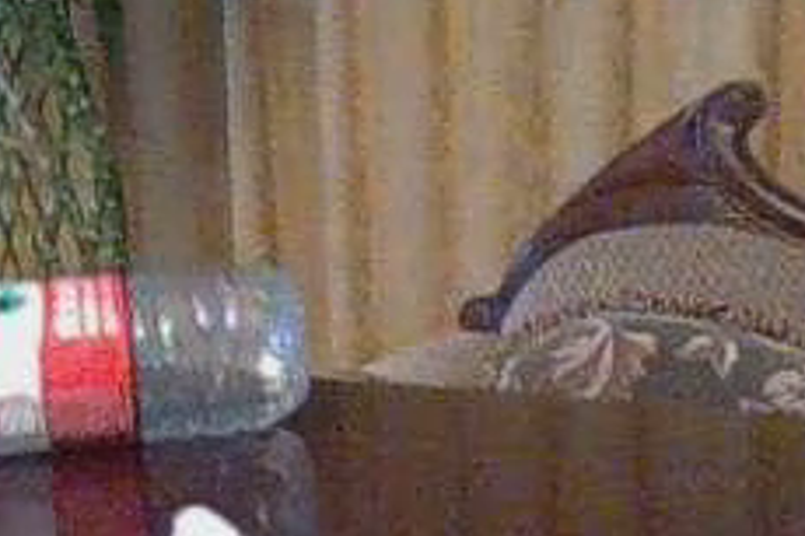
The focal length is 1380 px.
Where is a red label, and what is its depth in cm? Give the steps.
Position in the image: (85, 331)
Edge pixels: (81, 279), (91, 440)
Size in the image = sqrt((91 - 81)**2 + (440 - 279)**2) = 161 px
True size ~ 5.7 cm
Depth = focal length * true size / size in the image = 1380 * 5.7 / 161 = 48.9 cm
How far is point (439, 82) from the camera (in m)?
2.382
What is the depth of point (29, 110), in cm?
200.8
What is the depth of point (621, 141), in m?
2.197
